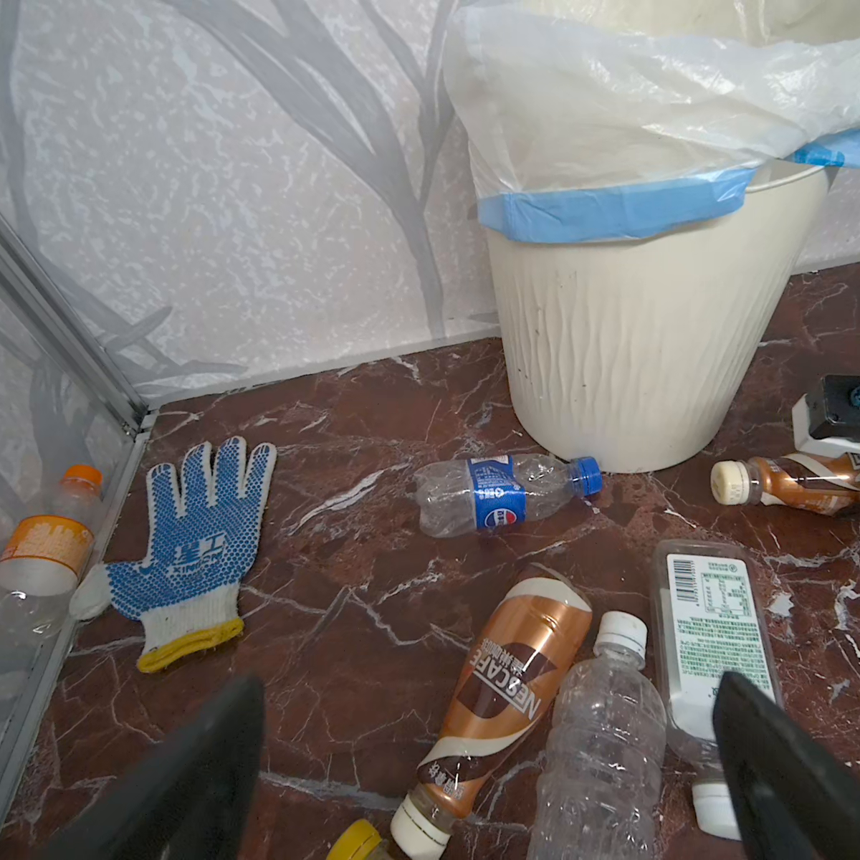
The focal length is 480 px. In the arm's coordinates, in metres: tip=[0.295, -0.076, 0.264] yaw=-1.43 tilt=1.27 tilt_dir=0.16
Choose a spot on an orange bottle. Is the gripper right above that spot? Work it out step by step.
Orange bottle: pixel (808, 481)
Spot straight below the gripper: below the image
Error right in the image: about 0.230 m
Error up in the image: about 0.199 m
Image right, in the arm's axes = (cos(yaw), sin(yaw)) = (cos(-1.43), sin(-1.43)) = (0.140, -0.990)
Image up, in the arm's axes = (-sin(yaw), cos(yaw)) = (0.990, 0.140)
Move = error right * image right + error up * image up = 0.230 * (0.140, -0.990) + 0.199 * (0.990, 0.140) = (0.229, -0.200) m
New position = tip + move = (0.295, -0.076) + (0.229, -0.200) = (0.524, -0.276) m
Length of the move = sqrt(0.229^2 + (-0.200)^2) = 0.304 m
Lined up (within 0.02 m)? 0.304 >= 0.02, so no
